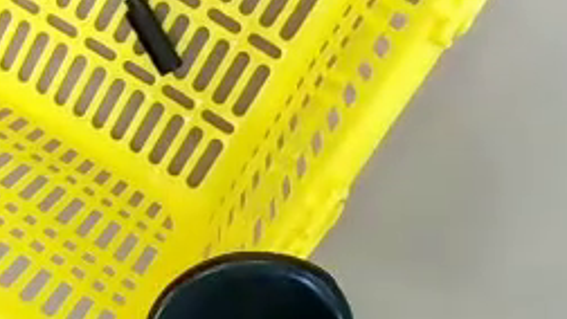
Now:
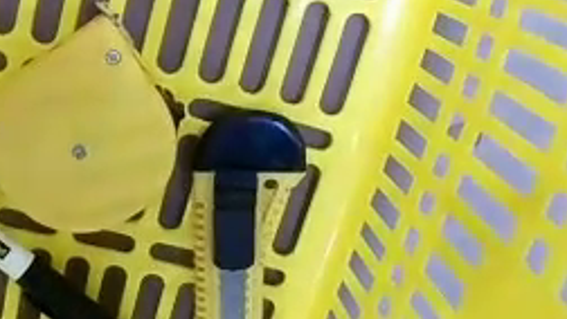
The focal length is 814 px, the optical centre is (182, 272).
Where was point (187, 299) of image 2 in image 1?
[220, 50]
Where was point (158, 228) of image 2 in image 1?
out of view
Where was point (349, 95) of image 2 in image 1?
out of view
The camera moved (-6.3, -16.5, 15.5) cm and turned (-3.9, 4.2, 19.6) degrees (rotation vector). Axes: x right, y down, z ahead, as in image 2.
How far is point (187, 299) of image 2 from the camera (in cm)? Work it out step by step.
In image 1: (220, 50)
Lens distortion: too large to triangulate
Depth by eye ≈ 29.5 cm
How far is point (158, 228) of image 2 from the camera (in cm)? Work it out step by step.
In image 1: out of view, so can't triangulate
Depth by eye ≈ 28.1 cm
